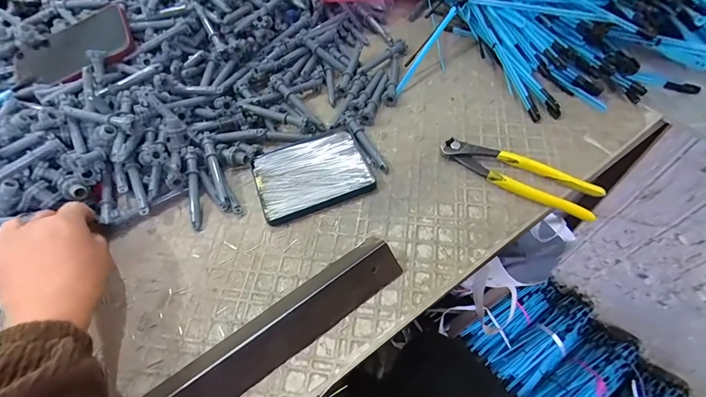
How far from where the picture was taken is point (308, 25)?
547 mm

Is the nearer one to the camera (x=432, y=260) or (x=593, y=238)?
(x=432, y=260)

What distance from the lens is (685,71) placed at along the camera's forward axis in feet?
1.44

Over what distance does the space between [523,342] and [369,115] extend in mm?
815

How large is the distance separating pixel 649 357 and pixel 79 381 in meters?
1.19

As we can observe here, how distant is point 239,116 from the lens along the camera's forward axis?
441mm

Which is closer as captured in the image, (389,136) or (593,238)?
(389,136)

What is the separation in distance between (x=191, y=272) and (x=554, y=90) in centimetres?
48.2

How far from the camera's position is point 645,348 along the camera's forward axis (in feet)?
2.97

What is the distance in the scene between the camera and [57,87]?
0.45 metres

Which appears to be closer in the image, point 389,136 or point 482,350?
point 389,136

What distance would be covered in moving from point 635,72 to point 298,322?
1.692 feet

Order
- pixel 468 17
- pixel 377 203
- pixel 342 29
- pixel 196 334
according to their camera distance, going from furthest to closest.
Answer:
pixel 342 29 → pixel 468 17 → pixel 377 203 → pixel 196 334

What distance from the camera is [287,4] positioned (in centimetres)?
56.1

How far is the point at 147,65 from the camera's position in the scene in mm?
456

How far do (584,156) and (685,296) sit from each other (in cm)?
58.0

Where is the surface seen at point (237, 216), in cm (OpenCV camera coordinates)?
(-12.7, 1.9, 39.0)

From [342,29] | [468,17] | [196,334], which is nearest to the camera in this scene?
[196,334]

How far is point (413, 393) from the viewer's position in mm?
530

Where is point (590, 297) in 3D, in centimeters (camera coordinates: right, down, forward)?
(65.9, 27.5, 98.0)

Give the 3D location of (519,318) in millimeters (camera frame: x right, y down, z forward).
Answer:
(454, 328, 966)

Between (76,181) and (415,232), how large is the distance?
36.7cm

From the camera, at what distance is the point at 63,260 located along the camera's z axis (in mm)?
294
